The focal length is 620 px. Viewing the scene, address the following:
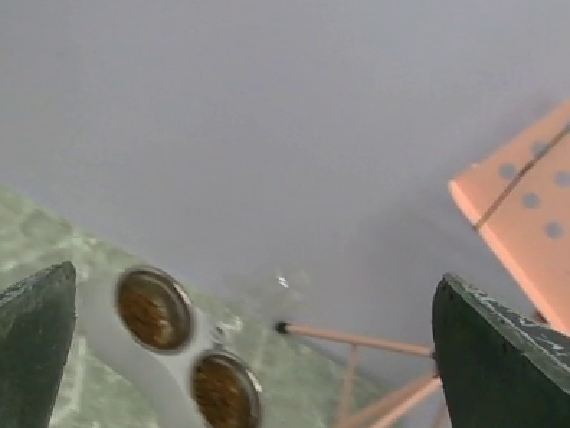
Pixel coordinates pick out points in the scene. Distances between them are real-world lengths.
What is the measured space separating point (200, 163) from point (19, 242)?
0.256 m

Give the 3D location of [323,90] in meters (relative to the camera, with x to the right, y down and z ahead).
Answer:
(0.047, -0.155, 0.778)

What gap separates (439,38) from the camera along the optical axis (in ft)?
2.438

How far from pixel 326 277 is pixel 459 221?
227 millimetres

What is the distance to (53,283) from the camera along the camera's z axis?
0.443 ft

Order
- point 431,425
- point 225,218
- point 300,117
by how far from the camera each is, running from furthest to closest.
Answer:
point 431,425 > point 225,218 > point 300,117

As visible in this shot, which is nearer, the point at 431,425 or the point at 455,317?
the point at 455,317

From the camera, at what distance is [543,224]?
2.368ft

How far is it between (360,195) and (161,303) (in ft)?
1.050

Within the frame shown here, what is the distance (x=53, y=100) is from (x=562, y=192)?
2.014 feet

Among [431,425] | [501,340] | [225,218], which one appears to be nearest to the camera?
[501,340]

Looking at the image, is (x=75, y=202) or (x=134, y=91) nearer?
(x=134, y=91)

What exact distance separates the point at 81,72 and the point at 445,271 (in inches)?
24.64

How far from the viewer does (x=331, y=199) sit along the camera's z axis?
896 millimetres

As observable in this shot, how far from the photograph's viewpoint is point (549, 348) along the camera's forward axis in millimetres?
99

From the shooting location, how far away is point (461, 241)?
3.165ft

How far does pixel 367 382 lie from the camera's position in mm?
1176

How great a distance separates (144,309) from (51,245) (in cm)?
15.1

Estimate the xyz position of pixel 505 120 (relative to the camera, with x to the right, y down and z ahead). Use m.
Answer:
(0.292, -0.124, 0.823)

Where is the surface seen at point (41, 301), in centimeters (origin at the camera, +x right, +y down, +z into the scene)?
(-5.0, 1.8, 12.7)

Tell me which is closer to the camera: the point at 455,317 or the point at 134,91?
the point at 455,317

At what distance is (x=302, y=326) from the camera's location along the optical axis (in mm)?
1071

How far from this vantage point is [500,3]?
2.358ft
